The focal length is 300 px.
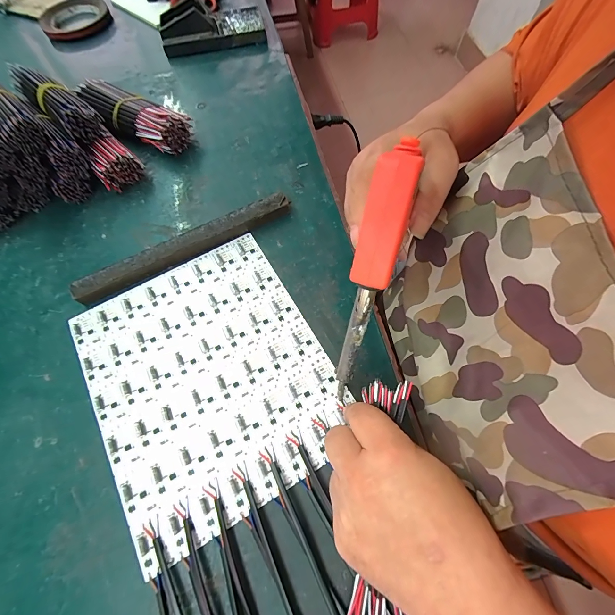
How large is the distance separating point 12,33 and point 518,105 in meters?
0.896

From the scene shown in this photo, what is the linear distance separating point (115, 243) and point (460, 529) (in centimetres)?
40.3

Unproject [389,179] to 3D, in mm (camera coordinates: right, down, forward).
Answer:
(49, -76, 180)

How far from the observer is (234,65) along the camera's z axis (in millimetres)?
475

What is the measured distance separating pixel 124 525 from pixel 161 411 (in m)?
0.087

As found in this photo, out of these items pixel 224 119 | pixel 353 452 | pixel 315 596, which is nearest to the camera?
pixel 353 452

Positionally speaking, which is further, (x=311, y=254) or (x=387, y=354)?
(x=311, y=254)

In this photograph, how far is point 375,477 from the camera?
6.83 inches

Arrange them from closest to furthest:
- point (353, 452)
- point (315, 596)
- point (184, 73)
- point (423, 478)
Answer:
point (423, 478) < point (353, 452) < point (315, 596) < point (184, 73)

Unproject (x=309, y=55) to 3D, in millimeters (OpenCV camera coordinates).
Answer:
(10, -1549, 1859)

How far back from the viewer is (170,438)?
0.262 metres

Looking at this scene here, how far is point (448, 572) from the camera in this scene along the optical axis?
152 mm

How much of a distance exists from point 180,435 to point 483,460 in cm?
23.2

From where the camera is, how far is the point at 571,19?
0.223 meters

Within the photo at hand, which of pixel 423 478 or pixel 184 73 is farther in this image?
pixel 184 73

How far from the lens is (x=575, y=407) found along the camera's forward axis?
0.160 metres

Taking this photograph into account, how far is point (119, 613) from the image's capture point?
22.0 centimetres

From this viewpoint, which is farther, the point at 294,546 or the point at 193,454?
the point at 193,454

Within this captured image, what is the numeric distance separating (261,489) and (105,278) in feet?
0.835

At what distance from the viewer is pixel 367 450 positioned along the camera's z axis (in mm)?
185

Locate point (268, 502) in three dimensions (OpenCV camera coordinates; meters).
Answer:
(-0.031, 0.155, 0.241)

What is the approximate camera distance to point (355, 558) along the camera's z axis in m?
0.174

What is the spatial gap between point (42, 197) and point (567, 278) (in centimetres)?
53.0
